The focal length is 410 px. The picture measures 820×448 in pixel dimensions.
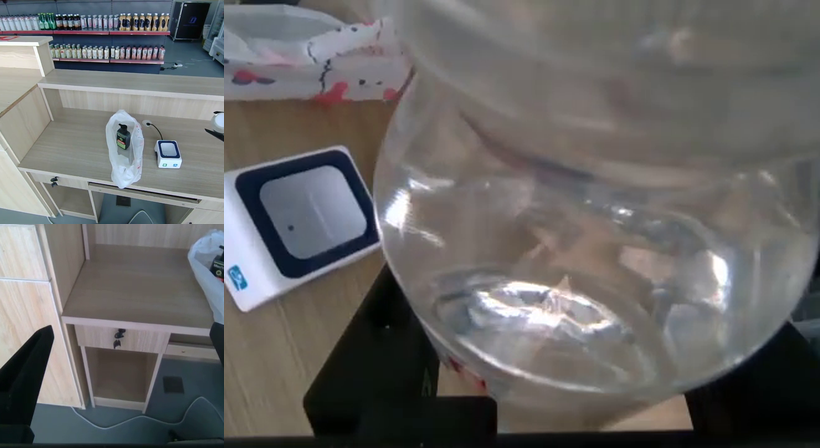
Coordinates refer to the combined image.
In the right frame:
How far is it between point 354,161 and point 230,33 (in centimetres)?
14.1

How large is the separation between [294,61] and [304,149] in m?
0.077

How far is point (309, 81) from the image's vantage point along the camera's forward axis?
0.363m

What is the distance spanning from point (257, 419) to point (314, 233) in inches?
5.26

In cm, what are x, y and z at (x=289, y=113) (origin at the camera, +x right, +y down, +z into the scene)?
(-21.8, -10.3, 36.8)

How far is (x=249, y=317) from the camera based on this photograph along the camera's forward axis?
0.279 metres

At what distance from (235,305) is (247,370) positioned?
0.149ft

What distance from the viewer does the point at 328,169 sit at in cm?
33.4

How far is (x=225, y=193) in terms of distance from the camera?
10.76 inches

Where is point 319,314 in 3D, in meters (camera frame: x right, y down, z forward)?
(-0.162, 0.072, 0.316)

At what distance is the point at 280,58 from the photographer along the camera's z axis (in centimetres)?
31.8

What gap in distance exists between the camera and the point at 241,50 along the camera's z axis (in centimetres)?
29.7

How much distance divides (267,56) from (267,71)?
0.054 feet

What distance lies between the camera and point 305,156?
32.2 centimetres

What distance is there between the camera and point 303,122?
0.374 metres

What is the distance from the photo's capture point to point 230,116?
331 millimetres

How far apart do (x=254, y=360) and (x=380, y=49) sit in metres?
0.294

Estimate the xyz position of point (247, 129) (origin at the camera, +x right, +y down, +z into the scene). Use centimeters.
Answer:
(-23.6, -8.1, 33.8)
